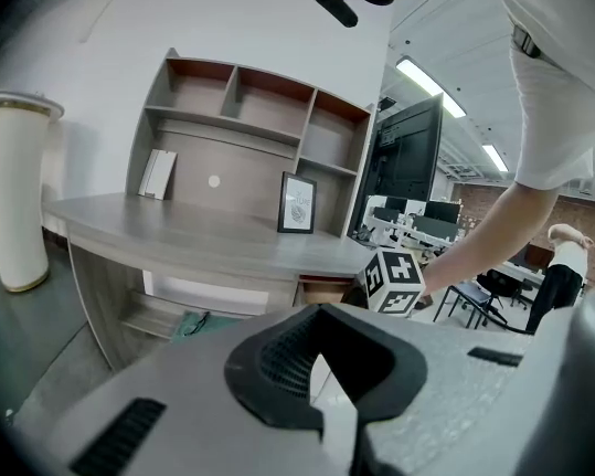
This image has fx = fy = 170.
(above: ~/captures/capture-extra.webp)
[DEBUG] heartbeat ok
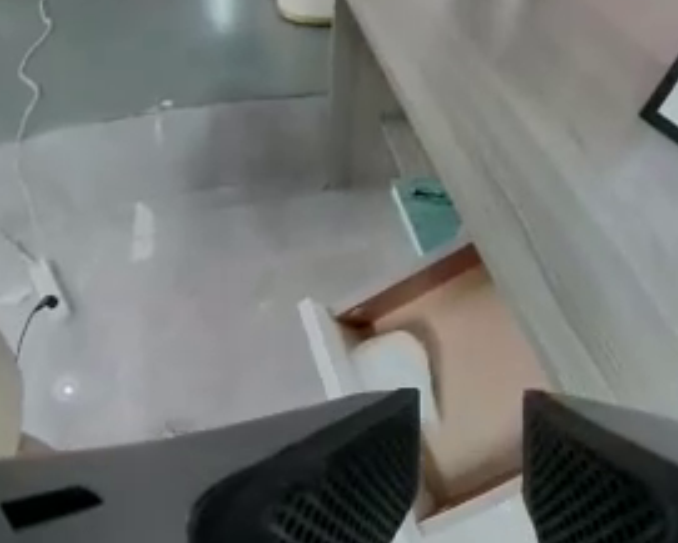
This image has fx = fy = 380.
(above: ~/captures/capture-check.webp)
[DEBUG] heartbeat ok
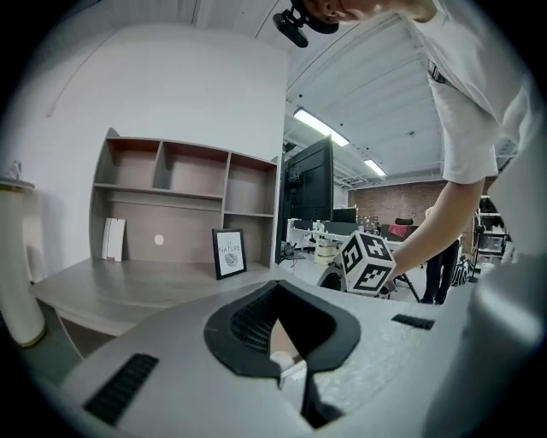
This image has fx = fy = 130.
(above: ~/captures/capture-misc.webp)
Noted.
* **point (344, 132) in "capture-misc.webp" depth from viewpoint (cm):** 230.7
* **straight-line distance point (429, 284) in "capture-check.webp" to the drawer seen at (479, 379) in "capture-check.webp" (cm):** 9.7
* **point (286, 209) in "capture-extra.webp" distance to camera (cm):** 55.4
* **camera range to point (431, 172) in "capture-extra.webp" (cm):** 70.6
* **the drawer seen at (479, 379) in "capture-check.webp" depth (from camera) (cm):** 31.4
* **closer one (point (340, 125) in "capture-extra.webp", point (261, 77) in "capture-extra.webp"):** point (261, 77) in "capture-extra.webp"
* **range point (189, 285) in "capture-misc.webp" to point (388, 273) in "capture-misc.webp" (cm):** 55.6
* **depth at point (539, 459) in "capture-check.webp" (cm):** 9.8
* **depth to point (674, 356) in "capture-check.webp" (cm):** 16.2
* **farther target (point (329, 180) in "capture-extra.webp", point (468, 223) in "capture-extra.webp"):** point (468, 223) in "capture-extra.webp"
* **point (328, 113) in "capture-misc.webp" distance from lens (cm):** 187.5
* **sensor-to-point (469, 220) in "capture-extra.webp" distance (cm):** 157.4
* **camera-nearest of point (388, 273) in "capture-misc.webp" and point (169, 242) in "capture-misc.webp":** point (388, 273) in "capture-misc.webp"
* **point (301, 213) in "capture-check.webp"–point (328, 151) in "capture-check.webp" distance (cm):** 19.3
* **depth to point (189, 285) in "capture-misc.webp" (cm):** 38.1
